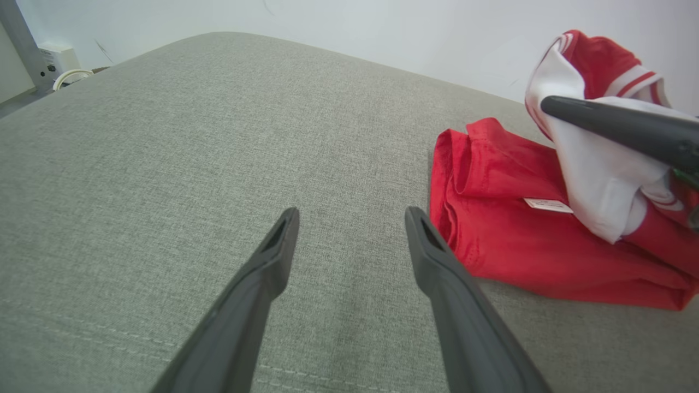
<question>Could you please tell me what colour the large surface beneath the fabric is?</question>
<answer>The large surface is grey.</answer>
<question>Depth of pixel [175, 295] from the viewer in centimetres? Round it.</question>
<answer>14 centimetres</answer>
<question>Is pixel [160, 246] out past 20 centimetres from the camera? (Y/N)</question>
<answer>N</answer>
<question>Where along the depth axis is pixel [467, 290], counting from the camera in centimetres? Round it.</question>
<answer>7 centimetres</answer>
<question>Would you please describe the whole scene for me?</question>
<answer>A wide, fabric-like grey surface fills most of the view, with a pale wall behind it and the two dark jaws of a gripper at the bottom. On the right, crumpled red cloth lies on the surface, and a dark arm-like object reaches in from the right edge beside red and white fabric with striped trim. What looks like a socket or plug with a cable is visible at the upper left.</answer>
<question>Work out whether pixel [413, 144] or the spot at [519, 245] is the more distant one.</question>
<answer>Pixel [413, 144]</answer>
